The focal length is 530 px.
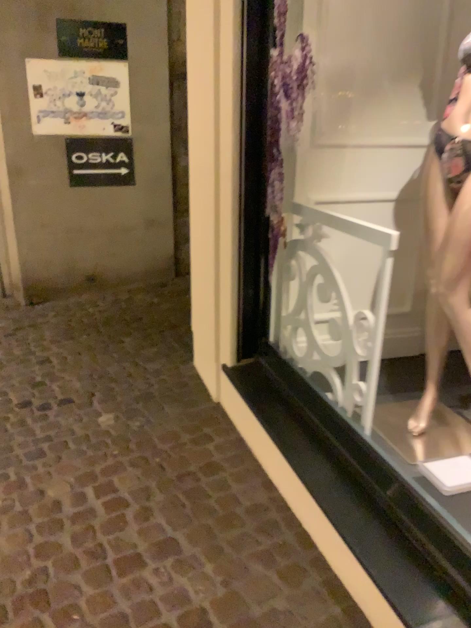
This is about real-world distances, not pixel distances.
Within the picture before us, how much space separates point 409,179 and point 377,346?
908 mm

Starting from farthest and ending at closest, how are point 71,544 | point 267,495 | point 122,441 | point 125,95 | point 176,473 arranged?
point 125,95
point 122,441
point 176,473
point 267,495
point 71,544

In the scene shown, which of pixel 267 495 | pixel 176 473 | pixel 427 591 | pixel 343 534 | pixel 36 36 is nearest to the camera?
pixel 427 591

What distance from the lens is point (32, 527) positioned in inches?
75.5

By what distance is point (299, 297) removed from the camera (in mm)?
2391

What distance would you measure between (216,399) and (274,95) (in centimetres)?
153

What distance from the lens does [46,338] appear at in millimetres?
3756

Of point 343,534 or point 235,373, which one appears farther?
point 235,373

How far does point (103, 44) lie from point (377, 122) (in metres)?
2.92

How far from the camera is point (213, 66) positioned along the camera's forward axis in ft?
7.51

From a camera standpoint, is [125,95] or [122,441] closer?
[122,441]

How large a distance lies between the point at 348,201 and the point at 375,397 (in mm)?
1119

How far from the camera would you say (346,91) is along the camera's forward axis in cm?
217

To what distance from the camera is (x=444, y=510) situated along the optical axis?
1569 millimetres

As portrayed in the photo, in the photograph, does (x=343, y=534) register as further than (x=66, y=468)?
No

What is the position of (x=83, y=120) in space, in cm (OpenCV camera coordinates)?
(-125, -155, 437)

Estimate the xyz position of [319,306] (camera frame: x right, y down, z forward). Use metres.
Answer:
(0.37, 0.00, 2.33)

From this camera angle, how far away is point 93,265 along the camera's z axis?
4770 mm

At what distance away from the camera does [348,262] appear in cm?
243

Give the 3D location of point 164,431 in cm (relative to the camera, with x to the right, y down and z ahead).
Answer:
(-34, 60, 252)

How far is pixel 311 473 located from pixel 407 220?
1.26 m

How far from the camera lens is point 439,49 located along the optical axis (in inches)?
87.5

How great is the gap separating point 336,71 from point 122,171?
113 inches
